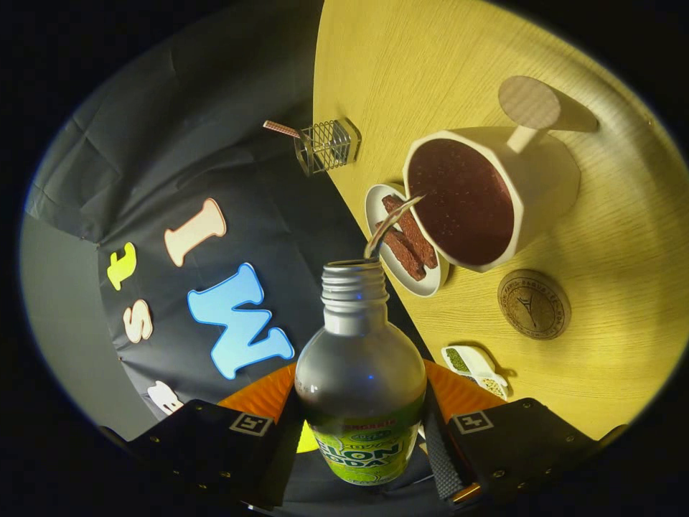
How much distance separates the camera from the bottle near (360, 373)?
84 millimetres
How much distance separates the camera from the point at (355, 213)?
606 millimetres
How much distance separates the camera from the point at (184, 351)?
600 millimetres
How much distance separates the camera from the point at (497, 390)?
266 millimetres
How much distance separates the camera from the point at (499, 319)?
247 millimetres
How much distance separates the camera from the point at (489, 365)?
275 millimetres
